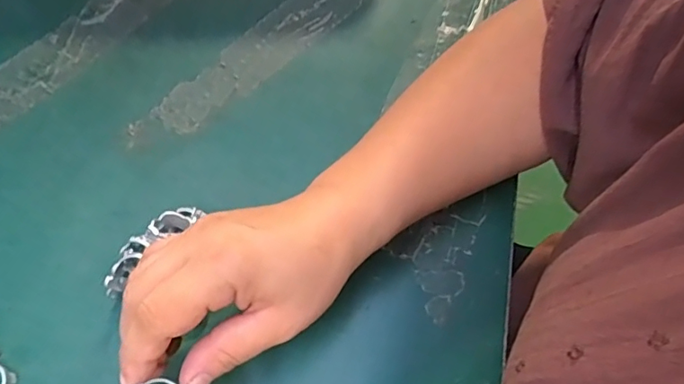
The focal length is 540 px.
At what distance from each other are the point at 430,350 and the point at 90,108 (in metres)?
0.270

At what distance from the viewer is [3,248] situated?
32.1 cm

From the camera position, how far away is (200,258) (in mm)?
227

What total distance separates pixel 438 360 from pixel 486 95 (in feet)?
0.495

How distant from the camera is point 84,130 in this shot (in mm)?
358

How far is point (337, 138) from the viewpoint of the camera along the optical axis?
1.191 feet

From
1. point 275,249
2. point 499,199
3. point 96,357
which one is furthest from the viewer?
point 499,199

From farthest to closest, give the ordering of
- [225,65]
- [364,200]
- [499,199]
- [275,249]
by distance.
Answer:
[225,65] → [499,199] → [364,200] → [275,249]

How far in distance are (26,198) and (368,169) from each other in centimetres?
21.7

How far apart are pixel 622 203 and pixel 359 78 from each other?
20.0 centimetres

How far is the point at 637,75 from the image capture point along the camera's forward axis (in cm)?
25.7

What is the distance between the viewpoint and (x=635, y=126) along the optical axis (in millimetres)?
263

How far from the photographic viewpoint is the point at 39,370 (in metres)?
0.292

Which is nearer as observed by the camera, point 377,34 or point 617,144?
point 617,144

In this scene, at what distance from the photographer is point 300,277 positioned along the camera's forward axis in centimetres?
24.2

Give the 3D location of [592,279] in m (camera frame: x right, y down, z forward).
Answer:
(0.113, 0.040, 0.239)

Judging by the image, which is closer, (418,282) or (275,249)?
(275,249)

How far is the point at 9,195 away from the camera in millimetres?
337

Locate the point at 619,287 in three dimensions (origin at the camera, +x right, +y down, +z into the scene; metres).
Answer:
(0.116, 0.040, 0.220)

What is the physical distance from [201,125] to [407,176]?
15.5 centimetres

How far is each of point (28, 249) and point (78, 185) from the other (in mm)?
48

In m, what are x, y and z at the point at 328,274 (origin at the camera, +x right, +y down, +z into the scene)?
(-0.006, 0.039, 0.250)

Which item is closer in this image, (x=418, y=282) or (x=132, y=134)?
(x=418, y=282)
